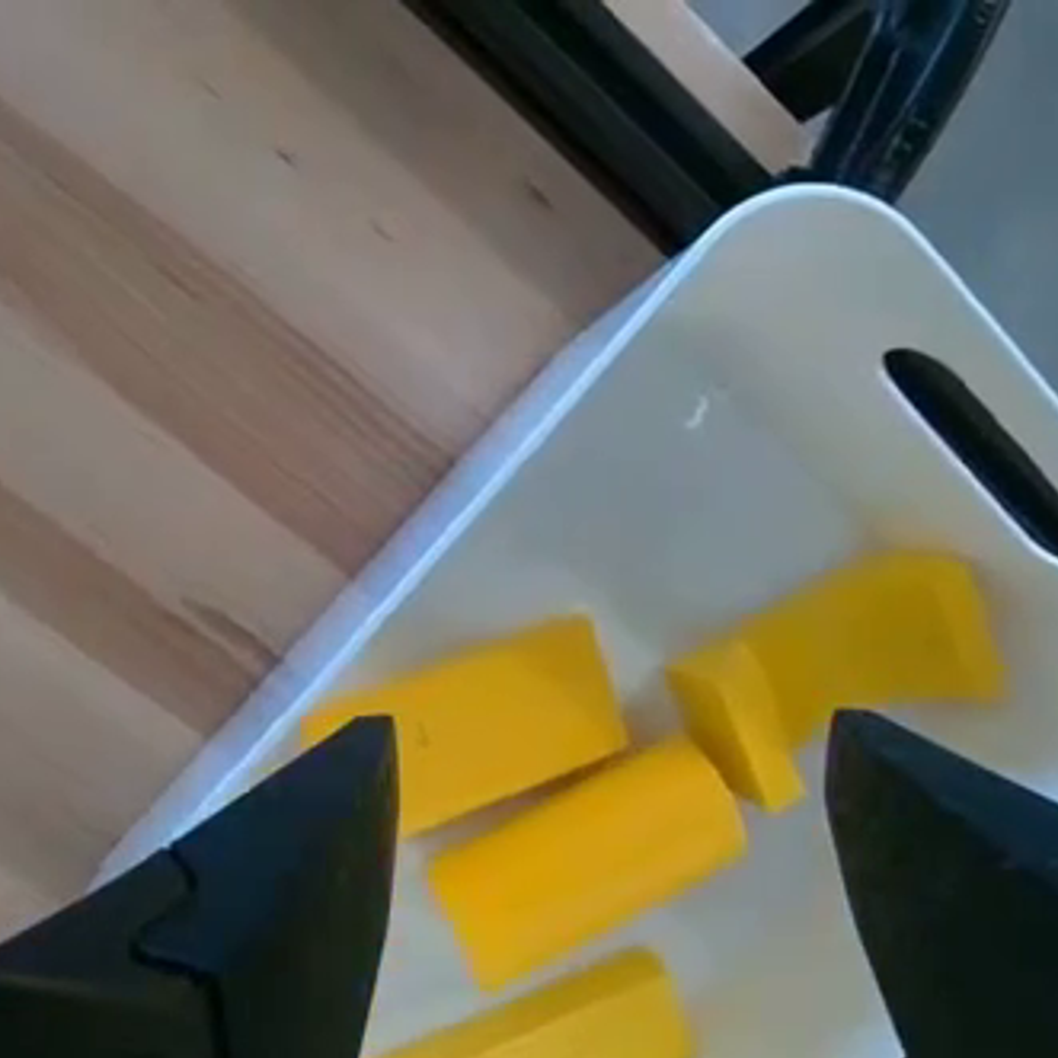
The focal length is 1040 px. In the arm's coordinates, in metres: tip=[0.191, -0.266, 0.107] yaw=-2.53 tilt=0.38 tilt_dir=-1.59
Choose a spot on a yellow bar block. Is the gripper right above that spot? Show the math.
Yellow bar block: pixel (509, 717)
Where the gripper would land: (447, 635)
Offset right in the picture ≈ 0.011 m
Offset up in the picture ≈ -0.016 m
Picture right, in the arm's axes = (cos(yaw), sin(yaw)) = (cos(-2.53), sin(-2.53)) = (-0.819, -0.574)
Picture up, in the arm's axes = (-sin(yaw), cos(yaw)) = (0.574, -0.819)
Move = offset right × picture right + offset up × picture up = 0.011 × (-0.819, -0.574) + (-0.016) × (0.574, -0.819) = (-0.018, 0.007) m
New position = tip + move = (0.191, -0.266) + (-0.018, 0.007) = (0.173, -0.259) m
Distance to move = √((-0.018)² + 0.007²) = 0.019 m
Lined up (within 0.02 m)? 0.019 < 0.02, so yes
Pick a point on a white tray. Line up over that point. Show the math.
White tray: pixel (707, 458)
Where the gripper would land: (447, 635)
Offset right in the picture ≈ 0.058 m
Offset up in the picture ≈ 0.039 m
Picture right, in the arm's axes = (cos(yaw), sin(yaw)) = (cos(-2.53), sin(-2.53)) = (-0.819, -0.574)
Picture up, in the arm's axes = (-sin(yaw), cos(yaw)) = (0.574, -0.819)
Move = offset right × picture right + offset up × picture up = 0.058 × (-0.819, -0.574) + 0.039 × (0.574, -0.819) = (-0.025, -0.065) m
New position = tip + move = (0.191, -0.266) + (-0.025, -0.065) = (0.166, -0.331) m
Distance to move = √((-0.025)² + (-0.065)²) = 0.070 m
Lined up before moving (within 0.02 m)? 0.070 ≥ 0.02, so no
